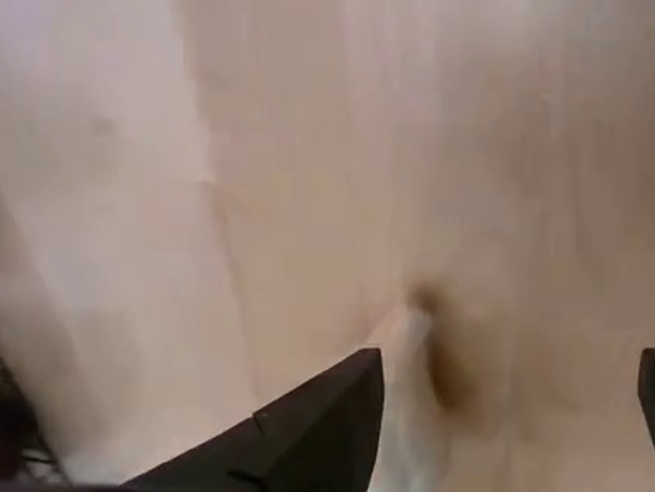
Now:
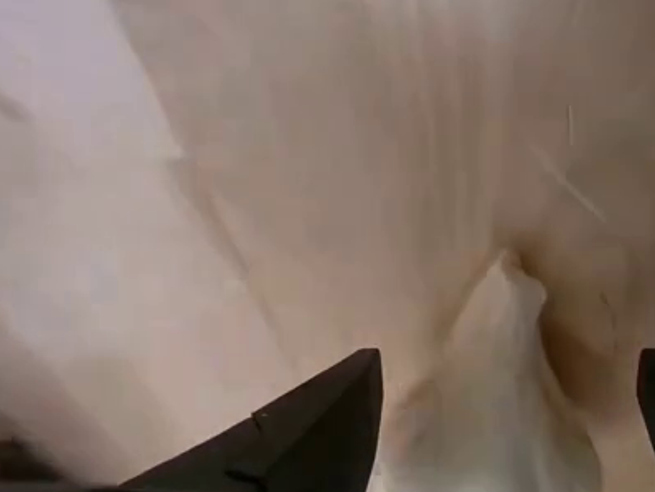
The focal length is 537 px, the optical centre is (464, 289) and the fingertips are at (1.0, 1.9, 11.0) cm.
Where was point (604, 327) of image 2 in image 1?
[475, 359]
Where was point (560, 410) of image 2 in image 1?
[435, 415]
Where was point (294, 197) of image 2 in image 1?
[280, 223]
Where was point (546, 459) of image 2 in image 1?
[417, 453]
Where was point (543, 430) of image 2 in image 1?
[420, 429]
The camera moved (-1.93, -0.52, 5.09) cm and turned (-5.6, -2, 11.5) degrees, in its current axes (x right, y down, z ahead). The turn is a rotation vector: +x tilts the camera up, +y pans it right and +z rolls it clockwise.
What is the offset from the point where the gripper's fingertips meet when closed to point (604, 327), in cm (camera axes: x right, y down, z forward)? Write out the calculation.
In image 1: (475, 359)
Lens distortion: small
Corrected for the turn = (475, 359) rotated by (5.6, 2, -11.5) degrees = (502, 301)
Shift in x = 502 - 604 = -102 px
Pixels from centre = 502 - 464 = 38 px
Depth = (focal length * move right - pixels from centre * move ahead) / shift = (537 * (-1.93) - 38 * 5.09) / (-102) = (-1036.41 - 193.42) / (-102) = -1229.83 / (-102) = 12.1 cm
Right of the camera = (x - centre x) * depth / focal length = (604 - 464) * 12.1 / 537 = 3.2 cm
Down from the camera = (y - centre y) * depth / focal length = (327 - 289) * 12.1 / 537 = 0.9 cm
Offset = (right, down, depth) - fingertips = (3.2, 0.9, 12.1) - (1.0, 1.9, 11.0) = (2.2, -1.0, 1.1) cm
Between the fingers? maybe
